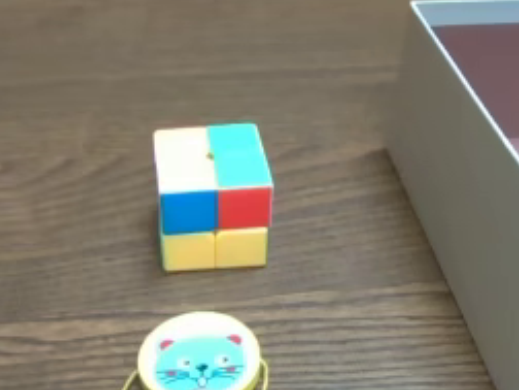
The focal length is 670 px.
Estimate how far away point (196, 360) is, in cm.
27.0
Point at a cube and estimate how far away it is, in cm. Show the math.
Position in the image: (213, 170)
Edge pixels: (211, 127), (219, 265)
Apparent size = √((219 - 211)² + (265 - 127)²) = 138 px
Actual size ≈ 6.5 cm
Depth = focal length · actual size / apparent size = 670 · 6.5 / 138 = 31.6 cm
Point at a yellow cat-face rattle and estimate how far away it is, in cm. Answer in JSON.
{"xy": [200, 372], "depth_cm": 26.6}
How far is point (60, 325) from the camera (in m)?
0.294
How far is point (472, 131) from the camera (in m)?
0.278
